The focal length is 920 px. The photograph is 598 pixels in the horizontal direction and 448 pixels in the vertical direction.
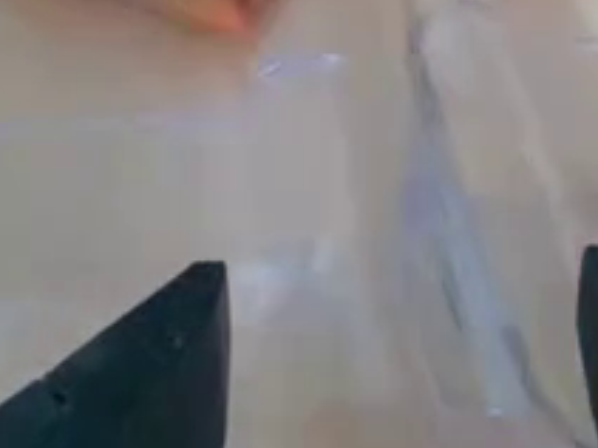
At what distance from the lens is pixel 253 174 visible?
1.280 feet

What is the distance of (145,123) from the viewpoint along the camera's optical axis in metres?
0.40

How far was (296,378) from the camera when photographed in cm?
33.7

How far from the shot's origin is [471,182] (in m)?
0.40

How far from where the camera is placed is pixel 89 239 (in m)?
0.36

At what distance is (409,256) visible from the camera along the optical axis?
0.38 metres

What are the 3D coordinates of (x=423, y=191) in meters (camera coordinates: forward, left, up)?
(0.396, -0.054, 0.014)

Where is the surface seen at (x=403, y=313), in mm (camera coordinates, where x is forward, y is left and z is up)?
(359, -40, -34)

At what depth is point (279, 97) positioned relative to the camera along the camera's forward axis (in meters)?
0.42

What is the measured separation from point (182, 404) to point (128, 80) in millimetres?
349

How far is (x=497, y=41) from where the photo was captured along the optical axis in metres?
0.46

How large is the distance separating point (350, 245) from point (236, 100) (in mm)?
89

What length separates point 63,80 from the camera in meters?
0.41

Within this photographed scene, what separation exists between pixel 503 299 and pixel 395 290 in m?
0.04

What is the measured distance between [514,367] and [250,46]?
0.19 metres

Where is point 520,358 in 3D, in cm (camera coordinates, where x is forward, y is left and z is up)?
(35.3, -8.4, -5.1)
